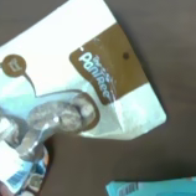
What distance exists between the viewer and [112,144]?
0.431 meters

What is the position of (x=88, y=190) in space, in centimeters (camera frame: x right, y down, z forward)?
(-0.9, 9.4, 41.0)

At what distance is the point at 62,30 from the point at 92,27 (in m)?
0.030

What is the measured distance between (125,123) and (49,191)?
0.349 feet

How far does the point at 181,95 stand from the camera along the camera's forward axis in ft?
1.451

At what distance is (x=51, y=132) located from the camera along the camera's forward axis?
415mm

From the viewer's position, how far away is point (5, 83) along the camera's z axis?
0.418 metres

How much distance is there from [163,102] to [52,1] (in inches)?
8.98

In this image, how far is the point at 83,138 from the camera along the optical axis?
443 millimetres

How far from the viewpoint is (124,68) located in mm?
416

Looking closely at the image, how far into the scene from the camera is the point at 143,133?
425mm

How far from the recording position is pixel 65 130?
1.389 feet

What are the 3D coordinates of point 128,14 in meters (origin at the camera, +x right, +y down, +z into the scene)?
(0.041, -0.107, 0.525)
